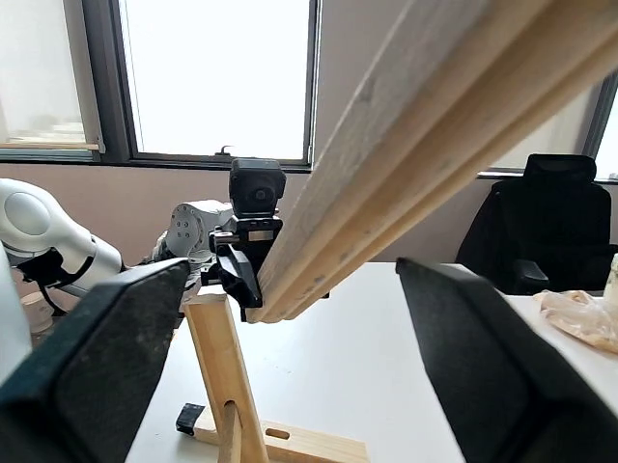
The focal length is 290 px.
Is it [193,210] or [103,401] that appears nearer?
[103,401]

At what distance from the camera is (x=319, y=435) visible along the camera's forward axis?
349 millimetres

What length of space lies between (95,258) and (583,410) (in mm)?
429

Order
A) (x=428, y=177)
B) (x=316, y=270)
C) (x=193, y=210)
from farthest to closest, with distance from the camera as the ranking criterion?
(x=193, y=210) → (x=316, y=270) → (x=428, y=177)

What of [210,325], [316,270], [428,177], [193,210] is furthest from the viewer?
[193,210]

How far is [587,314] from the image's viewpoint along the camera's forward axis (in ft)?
1.937

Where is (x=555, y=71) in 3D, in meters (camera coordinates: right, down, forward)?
(0.048, -0.034, 0.056)

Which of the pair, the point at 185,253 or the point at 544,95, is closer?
the point at 544,95

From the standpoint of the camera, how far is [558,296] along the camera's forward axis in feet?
2.136

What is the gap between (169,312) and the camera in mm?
89

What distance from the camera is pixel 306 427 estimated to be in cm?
38.1

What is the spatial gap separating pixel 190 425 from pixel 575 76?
17.29 inches

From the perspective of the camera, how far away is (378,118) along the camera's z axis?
0.255 feet

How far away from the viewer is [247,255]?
0.788ft

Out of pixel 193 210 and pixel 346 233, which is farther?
pixel 193 210

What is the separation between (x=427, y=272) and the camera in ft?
0.273

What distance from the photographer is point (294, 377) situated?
460 millimetres

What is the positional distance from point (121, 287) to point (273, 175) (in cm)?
21.5

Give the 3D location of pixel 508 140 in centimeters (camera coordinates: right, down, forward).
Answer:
(4.9, -2.6, 7.0)

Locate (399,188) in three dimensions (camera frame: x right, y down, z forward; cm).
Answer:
(2.8, -1.7, 8.5)

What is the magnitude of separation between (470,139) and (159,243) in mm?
396

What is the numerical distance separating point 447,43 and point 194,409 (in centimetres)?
44.9

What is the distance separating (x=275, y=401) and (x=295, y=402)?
2.9 centimetres
